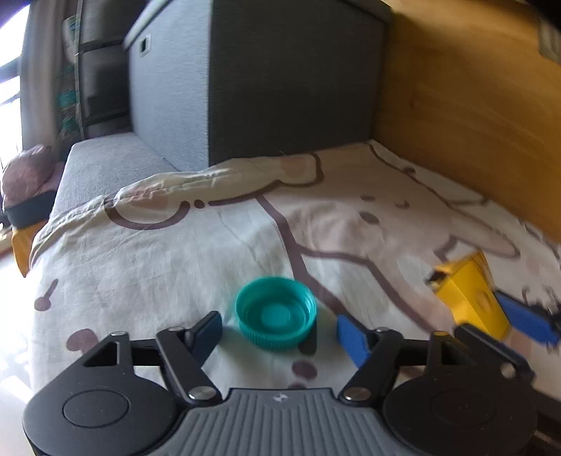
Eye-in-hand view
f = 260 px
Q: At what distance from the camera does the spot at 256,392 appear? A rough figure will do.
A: around 6 centimeters
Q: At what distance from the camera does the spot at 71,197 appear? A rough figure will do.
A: around 31 centimeters
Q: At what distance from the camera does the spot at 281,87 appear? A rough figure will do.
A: around 30 centimeters
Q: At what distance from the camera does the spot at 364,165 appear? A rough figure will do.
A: around 42 centimeters
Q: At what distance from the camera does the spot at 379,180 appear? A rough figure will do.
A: around 37 centimeters
